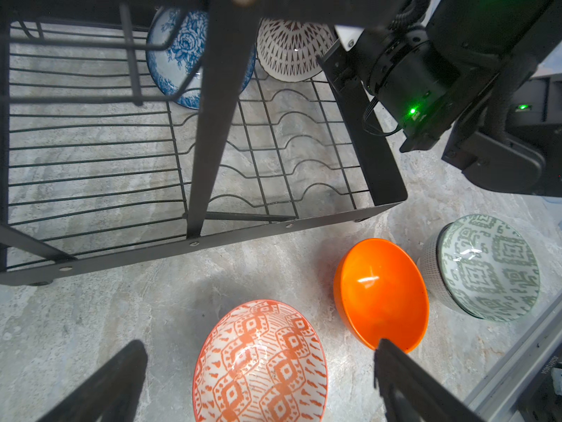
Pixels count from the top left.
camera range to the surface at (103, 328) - 205 mm
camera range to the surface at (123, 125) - 263 mm
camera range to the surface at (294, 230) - 302 mm
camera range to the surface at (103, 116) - 261 mm
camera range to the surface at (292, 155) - 341 mm
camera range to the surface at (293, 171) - 330 mm
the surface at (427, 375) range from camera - 76 mm
